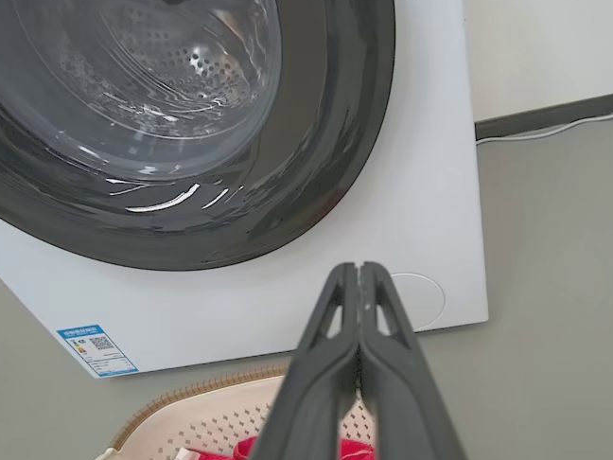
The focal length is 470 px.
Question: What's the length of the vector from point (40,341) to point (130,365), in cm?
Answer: The distance is about 30.1 centimeters.

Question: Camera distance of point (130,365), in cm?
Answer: Its depth is about 70.9 centimeters.

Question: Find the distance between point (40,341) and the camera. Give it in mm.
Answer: Point (40,341) sits about 900 millimeters away.

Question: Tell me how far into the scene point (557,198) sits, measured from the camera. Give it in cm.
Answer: It's roughly 74.4 centimeters from the lens.

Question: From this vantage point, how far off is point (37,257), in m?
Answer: 0.587 meters, roughly.

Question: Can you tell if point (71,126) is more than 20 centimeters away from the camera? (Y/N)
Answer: Y.

